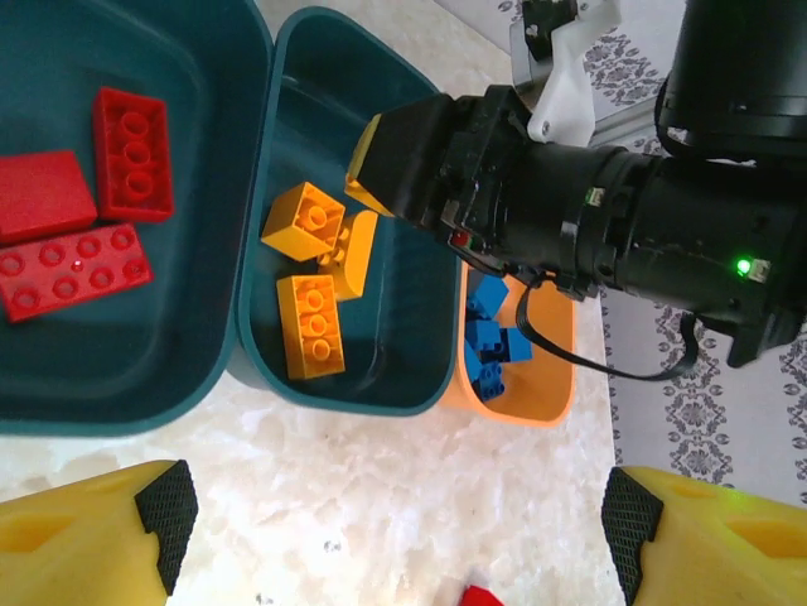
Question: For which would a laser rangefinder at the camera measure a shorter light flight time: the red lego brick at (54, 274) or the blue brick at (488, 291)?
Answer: the red lego brick

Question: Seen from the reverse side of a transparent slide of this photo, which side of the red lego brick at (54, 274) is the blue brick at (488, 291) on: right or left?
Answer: left

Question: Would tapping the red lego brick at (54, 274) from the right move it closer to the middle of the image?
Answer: no

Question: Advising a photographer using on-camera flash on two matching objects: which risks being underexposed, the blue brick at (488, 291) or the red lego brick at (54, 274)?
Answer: the blue brick

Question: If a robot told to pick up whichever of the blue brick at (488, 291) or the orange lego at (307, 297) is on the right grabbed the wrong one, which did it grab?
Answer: the orange lego

